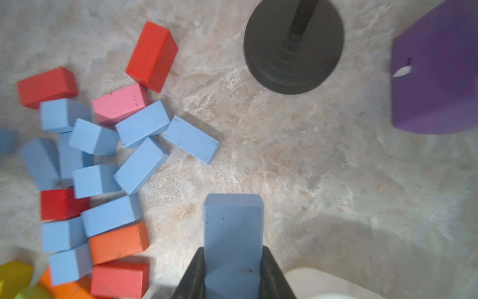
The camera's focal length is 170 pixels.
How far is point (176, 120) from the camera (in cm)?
19.9
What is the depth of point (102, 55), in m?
0.227
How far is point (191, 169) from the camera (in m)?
0.211
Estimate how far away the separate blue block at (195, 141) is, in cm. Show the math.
Physical span ≈ 6.3 cm
Opposite edges: (169, 126), (214, 153)
Span in the image = √((214 - 169)² + (153 - 126)²) = 52 px
Depth = focal length × physical span / span in the image = 170 × 6.3 / 52 = 20.6 cm
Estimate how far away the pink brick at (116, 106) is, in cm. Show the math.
Physical span ≈ 6.5 cm
Opposite edges: (96, 114), (147, 95)
Span in the image = √((147 - 96)² + (114 - 95)²) = 54 px
Depth = focal length × physical span / span in the image = 170 × 6.5 / 54 = 20.5 cm
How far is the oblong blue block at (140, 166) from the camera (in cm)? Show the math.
Physical span ≈ 6.4 cm
Opposite edges: (122, 187), (159, 145)
Span in the image = √((159 - 122)² + (187 - 145)²) = 56 px
Depth = focal length × physical span / span in the image = 170 × 6.4 / 56 = 19.4 cm
